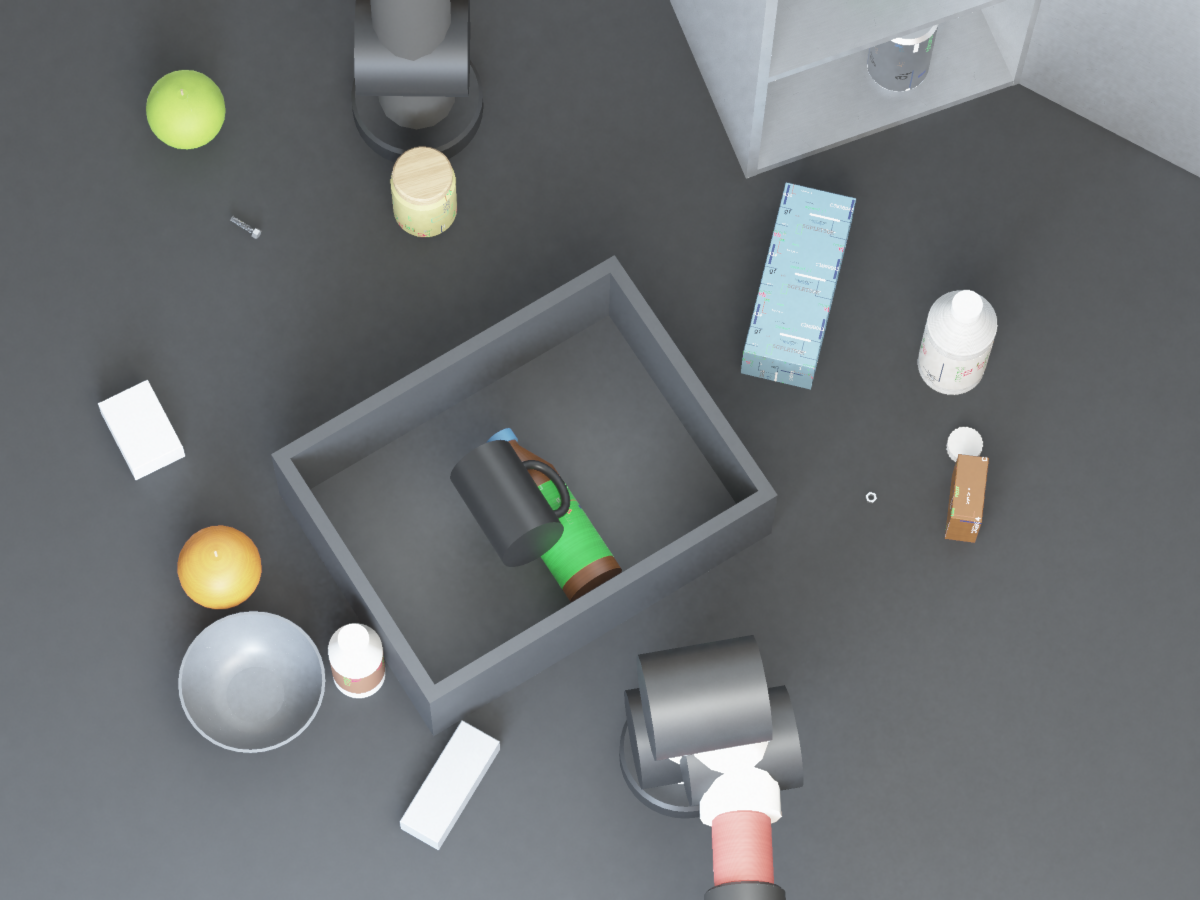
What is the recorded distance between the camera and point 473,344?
3.86 m

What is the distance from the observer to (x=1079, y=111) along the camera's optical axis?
4.07m

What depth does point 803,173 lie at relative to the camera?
4.05 meters

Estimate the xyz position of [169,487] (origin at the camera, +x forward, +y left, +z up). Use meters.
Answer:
(3.931, 0.437, -0.038)

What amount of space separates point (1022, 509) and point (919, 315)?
0.23 m

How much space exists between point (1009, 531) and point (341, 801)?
0.73 meters

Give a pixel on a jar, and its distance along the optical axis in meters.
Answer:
(423, 192), 3.938 meters

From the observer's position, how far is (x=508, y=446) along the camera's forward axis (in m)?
3.83

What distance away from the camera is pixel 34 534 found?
3913 mm

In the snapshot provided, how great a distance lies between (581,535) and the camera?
3853mm

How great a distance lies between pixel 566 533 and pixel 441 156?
1.363 ft

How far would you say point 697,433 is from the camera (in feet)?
12.85

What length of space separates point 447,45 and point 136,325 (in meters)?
0.44

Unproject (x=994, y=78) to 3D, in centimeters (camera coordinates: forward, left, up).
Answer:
(407.9, -41.5, 39.1)

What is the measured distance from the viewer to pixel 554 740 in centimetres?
384.7
